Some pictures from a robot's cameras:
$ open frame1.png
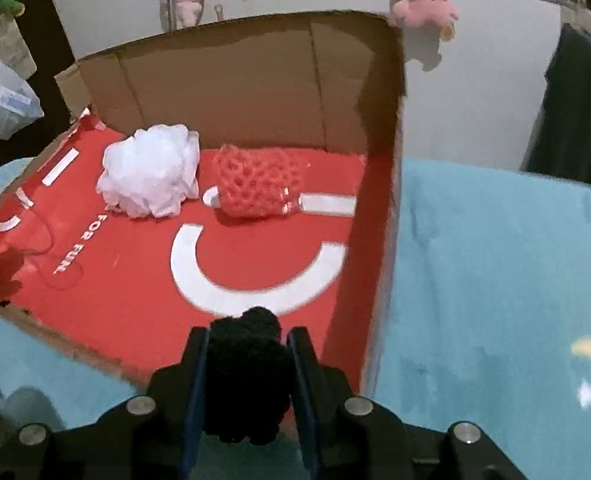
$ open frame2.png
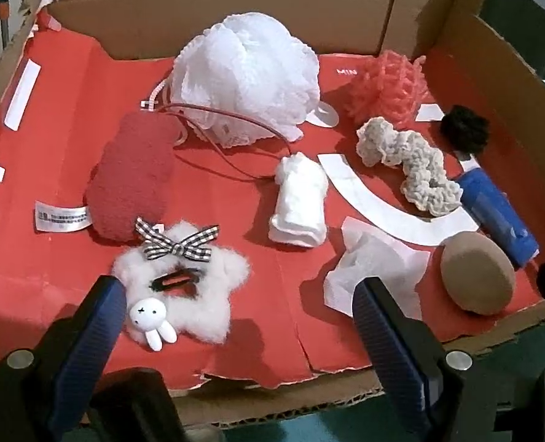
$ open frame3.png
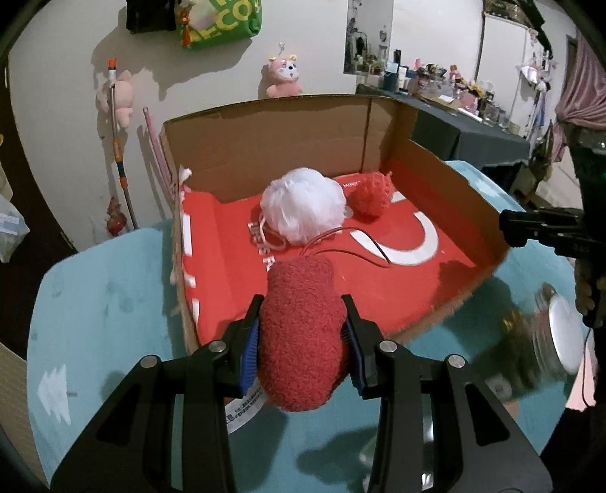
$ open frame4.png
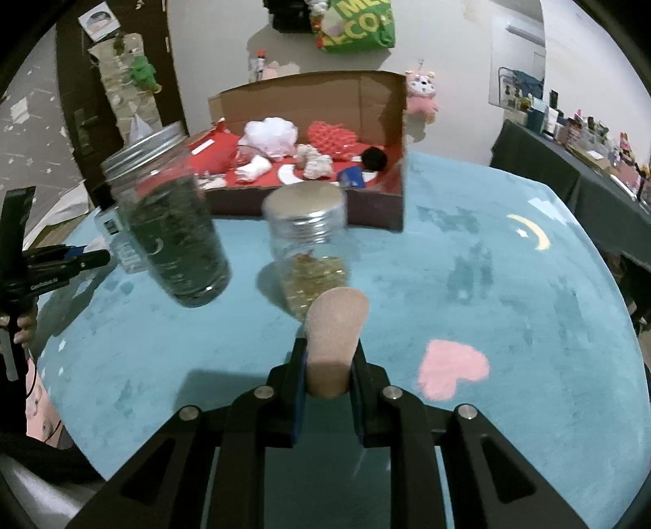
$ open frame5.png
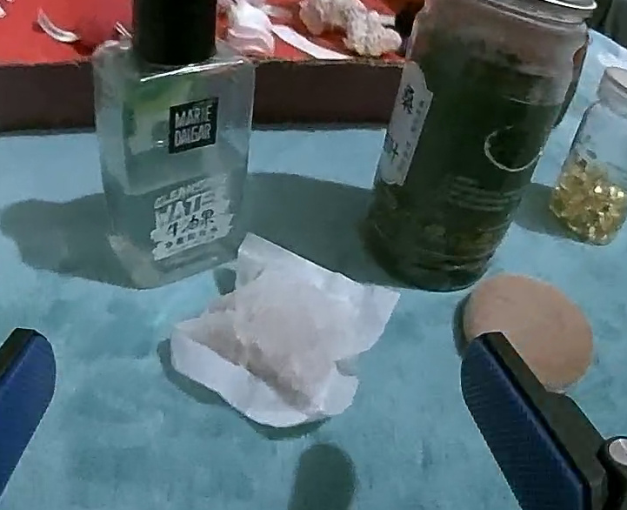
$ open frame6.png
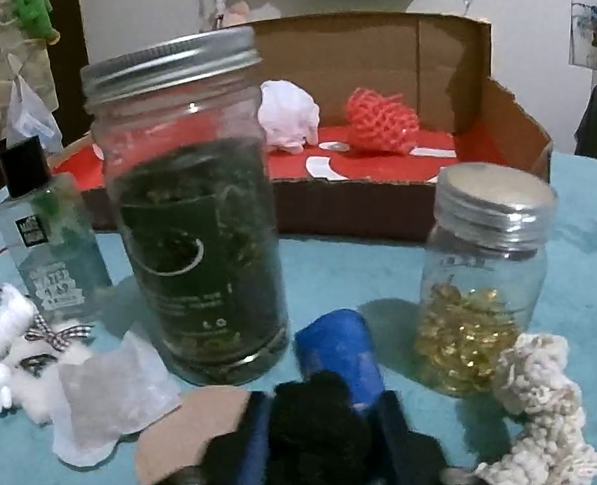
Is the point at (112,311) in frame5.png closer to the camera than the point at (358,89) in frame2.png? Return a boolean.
true
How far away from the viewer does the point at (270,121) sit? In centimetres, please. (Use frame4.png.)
~32 cm
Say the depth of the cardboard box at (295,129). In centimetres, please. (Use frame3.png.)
~29 cm
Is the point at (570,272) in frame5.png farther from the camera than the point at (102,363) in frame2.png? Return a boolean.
true
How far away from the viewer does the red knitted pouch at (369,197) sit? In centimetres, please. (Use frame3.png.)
~28 cm
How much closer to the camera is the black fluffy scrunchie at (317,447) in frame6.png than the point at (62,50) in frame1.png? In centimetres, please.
108 cm
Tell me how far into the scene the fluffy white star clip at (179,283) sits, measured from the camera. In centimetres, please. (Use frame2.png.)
~17 cm
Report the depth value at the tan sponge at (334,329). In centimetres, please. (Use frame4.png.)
~12 cm
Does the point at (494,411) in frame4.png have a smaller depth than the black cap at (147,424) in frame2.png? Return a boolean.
false
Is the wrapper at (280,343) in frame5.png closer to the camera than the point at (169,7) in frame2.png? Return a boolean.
true
